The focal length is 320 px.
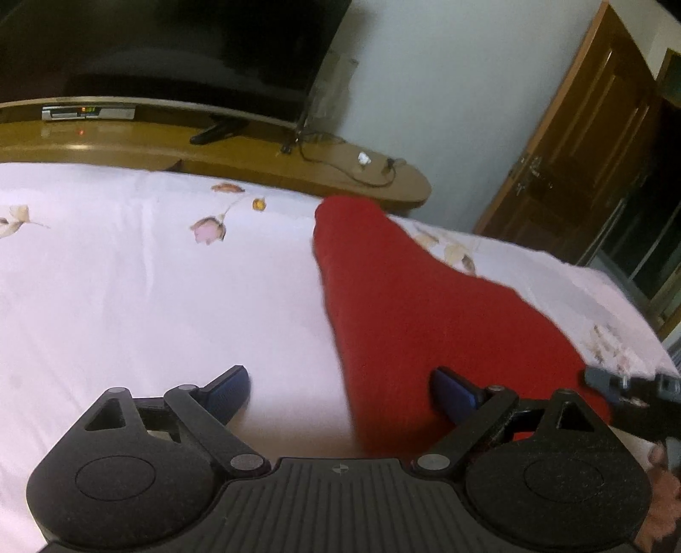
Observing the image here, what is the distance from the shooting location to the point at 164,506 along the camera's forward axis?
0.044 meters

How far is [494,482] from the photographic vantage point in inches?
2.03

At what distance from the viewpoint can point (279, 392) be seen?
14.9 centimetres

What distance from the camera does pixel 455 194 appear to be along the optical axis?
48.27 inches

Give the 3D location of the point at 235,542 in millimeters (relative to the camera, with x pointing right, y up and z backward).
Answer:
(-18, -41, -39)

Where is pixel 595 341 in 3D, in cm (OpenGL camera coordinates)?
(39.6, -7.1, -38.3)

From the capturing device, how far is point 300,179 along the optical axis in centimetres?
58.4

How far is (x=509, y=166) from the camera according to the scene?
1.180 meters

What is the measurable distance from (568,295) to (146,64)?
3.067 ft

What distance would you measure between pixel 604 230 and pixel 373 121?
1.683 meters

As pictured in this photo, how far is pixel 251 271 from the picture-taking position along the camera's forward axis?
0.205 m

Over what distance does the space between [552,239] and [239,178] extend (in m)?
1.566

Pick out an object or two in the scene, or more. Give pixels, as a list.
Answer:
- red garment [400,306]

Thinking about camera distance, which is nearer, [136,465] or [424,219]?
[136,465]

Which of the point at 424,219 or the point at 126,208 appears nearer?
the point at 126,208

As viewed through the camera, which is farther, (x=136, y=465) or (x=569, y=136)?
(x=569, y=136)

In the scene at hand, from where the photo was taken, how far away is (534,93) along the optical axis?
3.048 ft

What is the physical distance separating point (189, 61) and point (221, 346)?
0.645m
